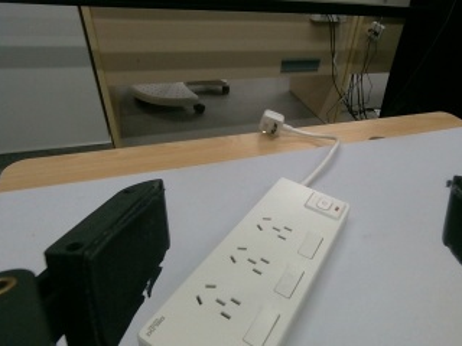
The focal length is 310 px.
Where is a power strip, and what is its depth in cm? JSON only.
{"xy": [233, 306], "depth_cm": 23.0}
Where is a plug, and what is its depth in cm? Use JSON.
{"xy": [272, 121], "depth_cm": 50.4}
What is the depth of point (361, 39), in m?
1.53
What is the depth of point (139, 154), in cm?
44.0
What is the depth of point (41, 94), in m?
1.17
